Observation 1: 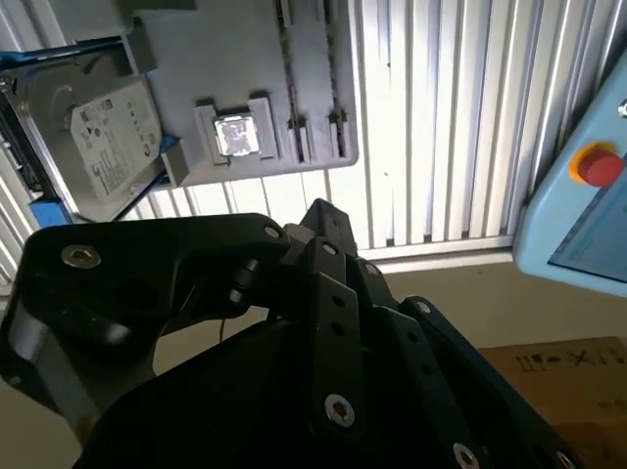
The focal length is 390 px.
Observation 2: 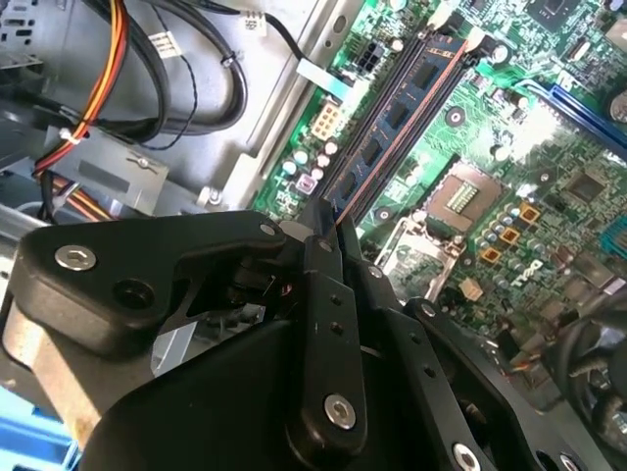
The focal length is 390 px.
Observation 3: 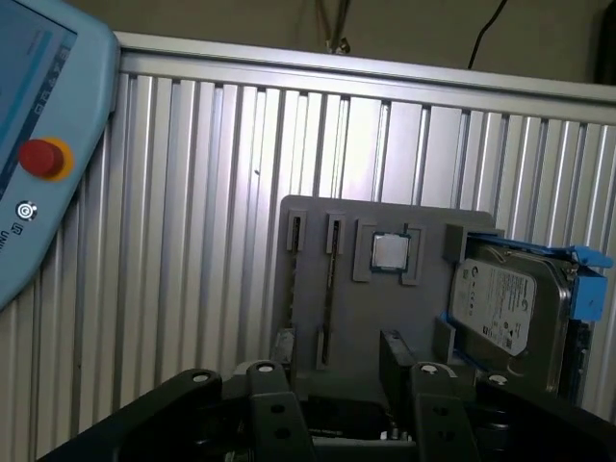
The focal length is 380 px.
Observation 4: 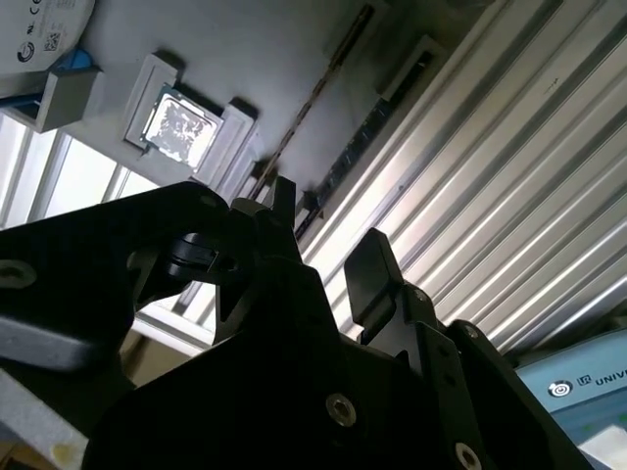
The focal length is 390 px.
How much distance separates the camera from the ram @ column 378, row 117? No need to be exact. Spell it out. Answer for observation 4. Twenty-two centimetres.
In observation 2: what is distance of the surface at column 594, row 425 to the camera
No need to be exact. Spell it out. Twenty-one centimetres.
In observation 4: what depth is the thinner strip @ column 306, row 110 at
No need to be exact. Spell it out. Twenty-two centimetres.
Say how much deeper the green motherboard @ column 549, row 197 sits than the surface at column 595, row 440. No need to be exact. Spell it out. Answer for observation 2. Five centimetres.
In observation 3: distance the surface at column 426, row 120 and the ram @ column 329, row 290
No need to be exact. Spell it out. Nineteen centimetres.
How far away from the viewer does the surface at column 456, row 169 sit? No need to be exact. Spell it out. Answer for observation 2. Twenty-five centimetres.
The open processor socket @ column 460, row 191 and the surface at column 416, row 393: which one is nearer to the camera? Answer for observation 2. The surface at column 416, row 393.
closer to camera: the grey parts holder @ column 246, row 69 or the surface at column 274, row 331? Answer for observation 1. The surface at column 274, row 331.
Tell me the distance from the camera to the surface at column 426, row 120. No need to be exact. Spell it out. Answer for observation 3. Thirty-seven centimetres.
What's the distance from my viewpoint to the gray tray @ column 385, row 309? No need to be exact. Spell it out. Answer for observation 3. Thirty-seven centimetres.
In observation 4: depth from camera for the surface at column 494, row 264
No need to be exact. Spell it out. Twenty-eight centimetres.
